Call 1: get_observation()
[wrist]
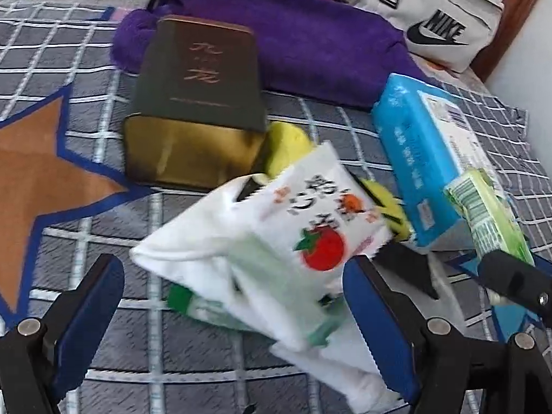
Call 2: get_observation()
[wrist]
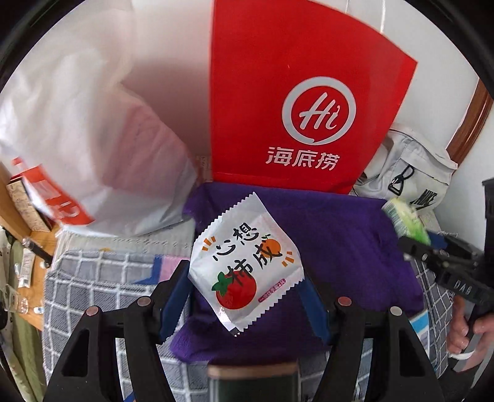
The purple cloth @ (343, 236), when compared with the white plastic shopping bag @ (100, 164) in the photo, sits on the right.
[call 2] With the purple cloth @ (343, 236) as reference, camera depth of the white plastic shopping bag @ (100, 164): closer.
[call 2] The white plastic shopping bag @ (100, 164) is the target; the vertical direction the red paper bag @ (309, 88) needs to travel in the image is down.
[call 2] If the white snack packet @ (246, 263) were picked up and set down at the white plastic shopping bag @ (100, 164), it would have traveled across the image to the left.
